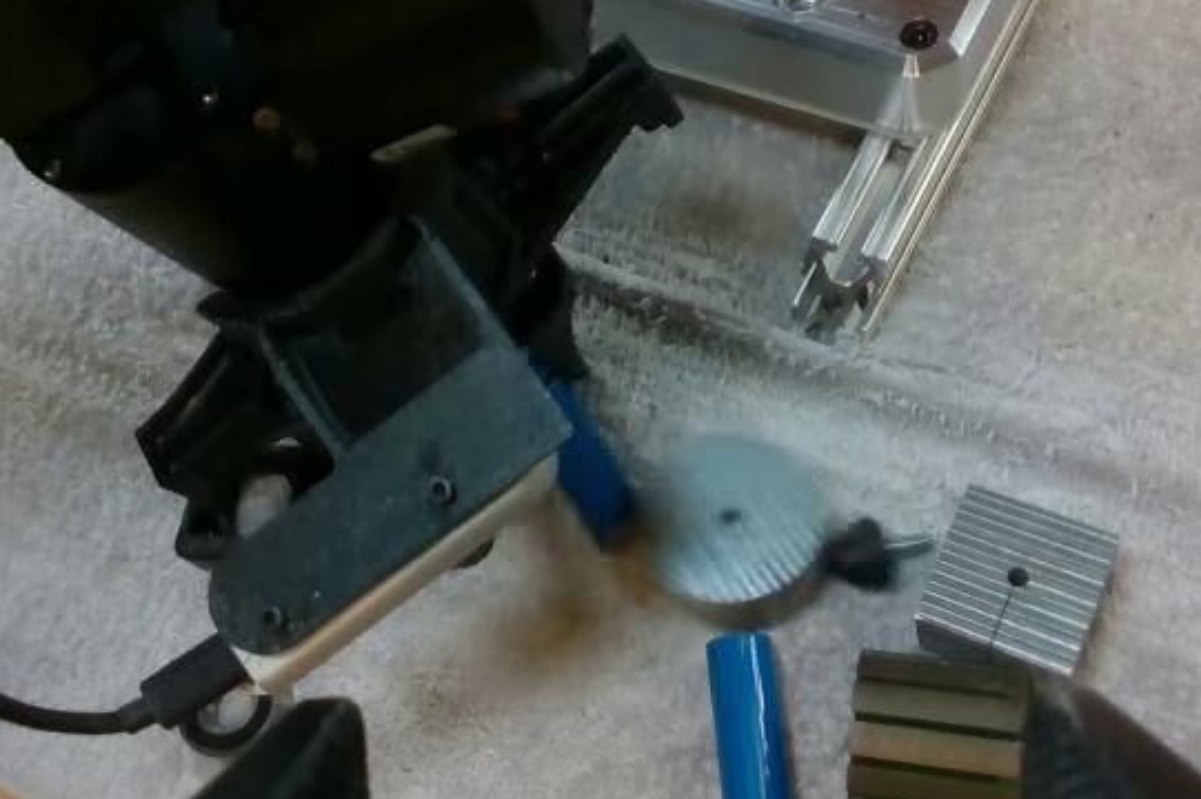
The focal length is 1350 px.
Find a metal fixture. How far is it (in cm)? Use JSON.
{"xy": [1022, 573], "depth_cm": 33.9}
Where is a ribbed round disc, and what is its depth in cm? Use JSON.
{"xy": [744, 518], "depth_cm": 36.5}
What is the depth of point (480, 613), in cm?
39.3
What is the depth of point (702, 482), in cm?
38.1
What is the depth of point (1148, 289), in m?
0.394
